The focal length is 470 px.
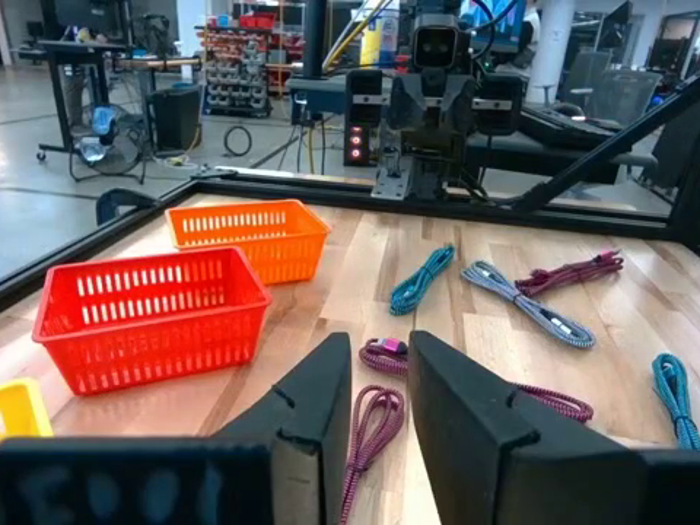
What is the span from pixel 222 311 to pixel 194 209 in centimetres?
23.0

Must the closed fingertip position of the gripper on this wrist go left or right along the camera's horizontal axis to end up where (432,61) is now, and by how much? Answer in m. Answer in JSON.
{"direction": "right", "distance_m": 0.083}

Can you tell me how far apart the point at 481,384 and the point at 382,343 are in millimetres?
310

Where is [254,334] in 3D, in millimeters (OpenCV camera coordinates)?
(-74, 56, 361)

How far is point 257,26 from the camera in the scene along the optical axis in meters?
4.286

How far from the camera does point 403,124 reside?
1.780ft

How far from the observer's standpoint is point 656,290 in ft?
1.750

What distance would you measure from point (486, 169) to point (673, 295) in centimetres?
59.0

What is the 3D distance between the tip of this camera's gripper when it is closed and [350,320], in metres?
0.339

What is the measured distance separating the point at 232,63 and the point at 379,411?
463.0 cm

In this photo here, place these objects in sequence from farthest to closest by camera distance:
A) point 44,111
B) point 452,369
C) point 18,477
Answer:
point 44,111, point 452,369, point 18,477

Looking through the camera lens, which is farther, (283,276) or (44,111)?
(44,111)

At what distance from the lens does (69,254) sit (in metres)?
0.489

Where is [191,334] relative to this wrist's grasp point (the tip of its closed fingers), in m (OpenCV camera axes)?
(-0.121, 0.032, 0.227)

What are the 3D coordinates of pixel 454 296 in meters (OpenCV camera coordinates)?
(0.109, 0.036, 0.500)

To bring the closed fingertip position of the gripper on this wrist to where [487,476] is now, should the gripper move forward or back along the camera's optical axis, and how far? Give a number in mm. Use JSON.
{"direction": "back", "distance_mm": 47}

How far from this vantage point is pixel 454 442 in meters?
0.075

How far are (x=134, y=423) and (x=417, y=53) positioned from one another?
0.454 m

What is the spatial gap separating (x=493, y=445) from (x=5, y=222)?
11.226 feet

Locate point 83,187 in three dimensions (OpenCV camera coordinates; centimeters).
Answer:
(-196.0, -55.2, 339.9)

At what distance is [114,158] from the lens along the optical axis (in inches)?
149.51

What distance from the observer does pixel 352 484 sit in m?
0.275

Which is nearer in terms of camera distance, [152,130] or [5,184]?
[5,184]

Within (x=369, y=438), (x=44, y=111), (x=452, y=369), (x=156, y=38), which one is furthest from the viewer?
(x=44, y=111)

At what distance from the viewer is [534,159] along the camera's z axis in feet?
3.258

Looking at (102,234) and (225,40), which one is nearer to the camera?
(102,234)

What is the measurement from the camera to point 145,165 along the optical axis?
385.9 cm
